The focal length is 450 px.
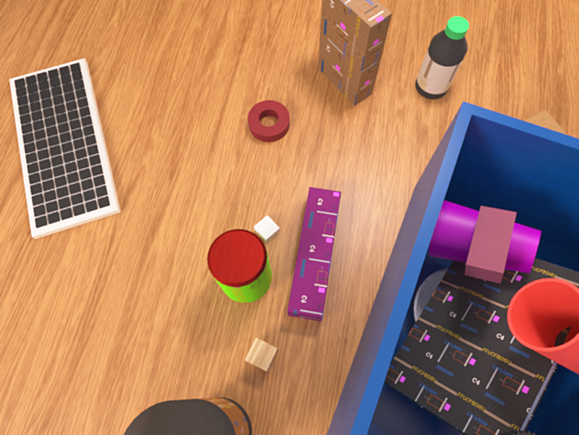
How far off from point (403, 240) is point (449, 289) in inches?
3.45

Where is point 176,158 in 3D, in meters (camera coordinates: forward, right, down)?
(0.725, -0.182, -0.095)

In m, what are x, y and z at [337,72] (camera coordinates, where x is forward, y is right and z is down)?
(0.735, 0.078, -0.236)

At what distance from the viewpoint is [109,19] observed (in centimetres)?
83.2

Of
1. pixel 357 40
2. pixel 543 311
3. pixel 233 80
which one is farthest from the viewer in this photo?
pixel 233 80

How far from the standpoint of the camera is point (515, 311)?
0.449 m

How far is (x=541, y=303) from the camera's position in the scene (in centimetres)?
45.8

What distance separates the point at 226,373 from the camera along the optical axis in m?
0.606

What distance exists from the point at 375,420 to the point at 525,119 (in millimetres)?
509

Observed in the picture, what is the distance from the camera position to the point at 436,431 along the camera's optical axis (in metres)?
0.573

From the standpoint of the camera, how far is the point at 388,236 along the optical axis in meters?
0.671

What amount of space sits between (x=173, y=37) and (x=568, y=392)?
2.660 feet

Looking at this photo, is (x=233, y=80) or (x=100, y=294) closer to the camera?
(x=100, y=294)

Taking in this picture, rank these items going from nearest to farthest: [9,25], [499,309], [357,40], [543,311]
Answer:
[543,311]
[499,309]
[357,40]
[9,25]

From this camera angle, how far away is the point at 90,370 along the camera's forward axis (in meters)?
0.610

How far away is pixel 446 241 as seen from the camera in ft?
1.744

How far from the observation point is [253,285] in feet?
1.826

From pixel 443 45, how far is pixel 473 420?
501mm

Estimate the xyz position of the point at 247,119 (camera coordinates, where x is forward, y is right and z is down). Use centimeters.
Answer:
(72.7, -6.7, -15.8)

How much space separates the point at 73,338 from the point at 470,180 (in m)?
0.582

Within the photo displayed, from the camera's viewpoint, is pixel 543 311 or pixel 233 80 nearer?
pixel 543 311

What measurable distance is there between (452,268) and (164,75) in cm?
56.6

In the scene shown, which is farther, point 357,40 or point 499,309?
point 357,40
